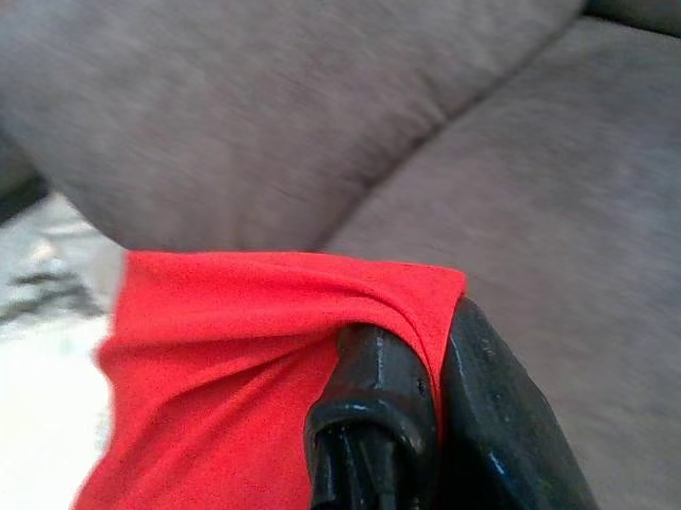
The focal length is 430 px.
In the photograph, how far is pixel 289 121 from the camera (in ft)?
0.862

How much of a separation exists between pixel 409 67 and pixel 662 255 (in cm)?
21.6

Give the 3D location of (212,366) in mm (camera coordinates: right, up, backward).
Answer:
(-35, -32, -117)

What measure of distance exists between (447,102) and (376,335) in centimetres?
32.3

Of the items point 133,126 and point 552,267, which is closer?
point 133,126

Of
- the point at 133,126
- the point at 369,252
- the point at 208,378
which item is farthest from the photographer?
the point at 369,252

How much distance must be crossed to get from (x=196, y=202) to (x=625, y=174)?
310 millimetres

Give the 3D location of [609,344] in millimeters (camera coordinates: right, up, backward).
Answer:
(166, -59, -259)

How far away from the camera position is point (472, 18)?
34.4 cm

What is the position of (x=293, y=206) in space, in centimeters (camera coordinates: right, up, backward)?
(-2.9, 2.7, -27.6)

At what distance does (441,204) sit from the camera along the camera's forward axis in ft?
1.055

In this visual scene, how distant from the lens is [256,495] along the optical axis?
104mm

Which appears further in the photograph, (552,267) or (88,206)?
(552,267)

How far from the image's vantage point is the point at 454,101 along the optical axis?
35.7 cm

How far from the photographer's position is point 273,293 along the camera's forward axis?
9.8 centimetres

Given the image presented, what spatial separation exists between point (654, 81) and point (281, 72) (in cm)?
34.9

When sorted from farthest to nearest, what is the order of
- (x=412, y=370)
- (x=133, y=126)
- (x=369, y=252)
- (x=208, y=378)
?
(x=369, y=252) → (x=133, y=126) → (x=208, y=378) → (x=412, y=370)

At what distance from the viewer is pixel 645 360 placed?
253 mm

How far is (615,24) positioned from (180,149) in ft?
1.559

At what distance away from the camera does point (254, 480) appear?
0.105m

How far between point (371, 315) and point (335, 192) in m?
0.231

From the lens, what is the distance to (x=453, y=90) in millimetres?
351

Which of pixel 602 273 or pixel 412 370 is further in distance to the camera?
pixel 602 273
